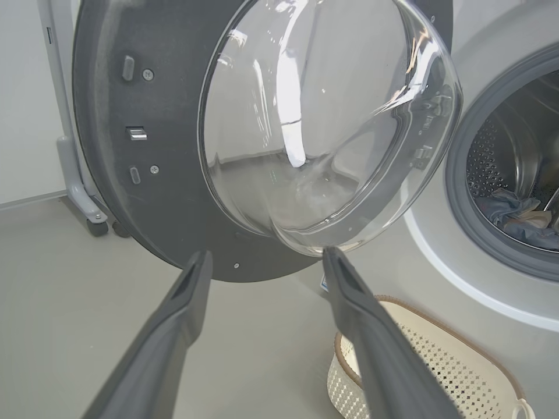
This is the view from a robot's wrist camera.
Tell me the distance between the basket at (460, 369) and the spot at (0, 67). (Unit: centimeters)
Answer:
120.2
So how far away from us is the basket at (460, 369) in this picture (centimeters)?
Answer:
52.3
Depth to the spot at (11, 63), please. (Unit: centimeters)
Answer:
64.5
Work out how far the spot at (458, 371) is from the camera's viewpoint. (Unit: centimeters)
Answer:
52.4
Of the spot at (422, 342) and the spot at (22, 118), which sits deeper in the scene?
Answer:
spot at (22, 118)
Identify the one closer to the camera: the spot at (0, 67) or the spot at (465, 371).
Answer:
spot at (465, 371)
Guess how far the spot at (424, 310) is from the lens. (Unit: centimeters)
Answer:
56.6
